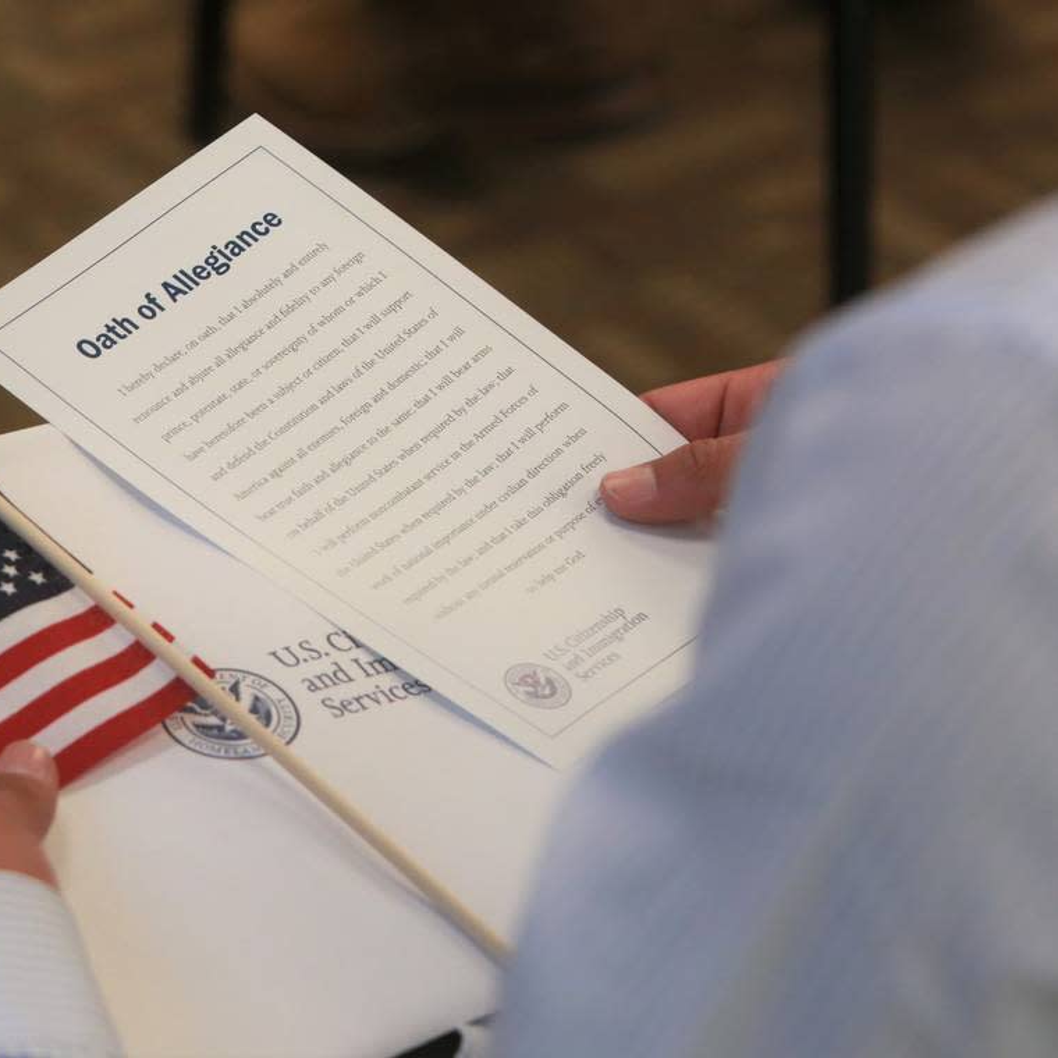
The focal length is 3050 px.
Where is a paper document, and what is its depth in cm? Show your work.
Pixel: (358, 435)
Opposite edges: (80, 238), (682, 663)
Apparent size = sqrt((682 - 80)^2 + (663 - 238)^2) = 737 px
True size ≈ 21.7 cm
Depth = focal length * true size / apparent size = 3050 * 21.7 / 737 = 89.8 cm
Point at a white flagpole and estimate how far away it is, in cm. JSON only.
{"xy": [184, 664], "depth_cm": 83.9}
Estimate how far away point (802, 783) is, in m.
0.581
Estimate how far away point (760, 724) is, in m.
0.584
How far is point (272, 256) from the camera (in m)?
0.914
